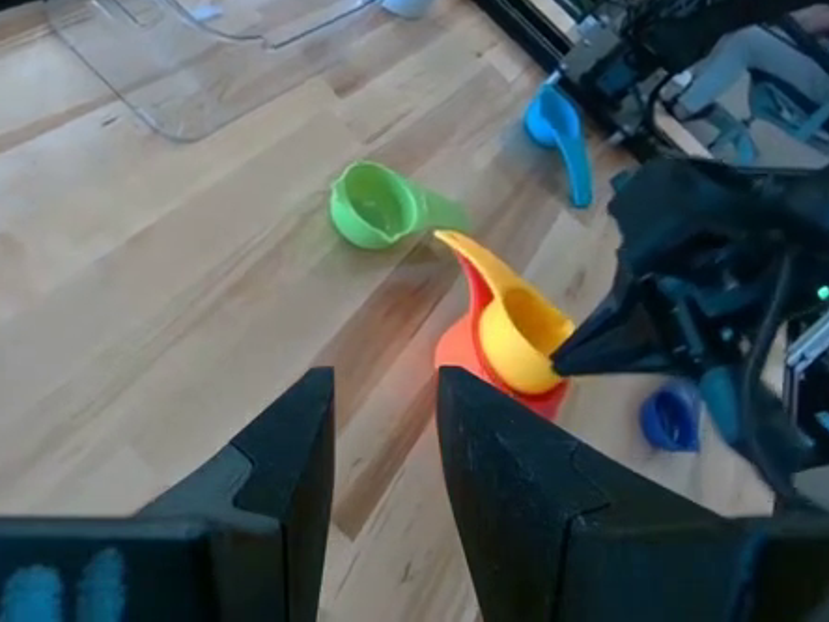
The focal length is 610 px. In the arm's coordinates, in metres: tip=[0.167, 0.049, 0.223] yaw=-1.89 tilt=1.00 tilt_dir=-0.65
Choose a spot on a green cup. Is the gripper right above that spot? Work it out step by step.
Green cup: at (385, 210)
Spot straight below the gripper: (136, 573)
Offset right in the picture ≈ 0.140 m
Offset up in the picture ≈ 0.266 m
Picture right, in the arm's axes = (cos(yaw), sin(yaw)) = (cos(-1.89), sin(-1.89)) = (-0.314, -0.949)
Picture up, in the arm's axes = (-sin(yaw), cos(yaw)) = (0.949, -0.314)
Move = offset right · picture right + offset up · picture up = 0.140 · (-0.314, -0.949) + 0.266 · (0.949, -0.314) = (0.208, -0.216) m
Goal = tip + move = (0.167, 0.049) + (0.208, -0.216) = (0.375, -0.167) m
Length of the move = √(0.208² + (-0.216)²) = 0.300 m
Lined up (within 0.02 m)? 0.300 ≥ 0.02, so no
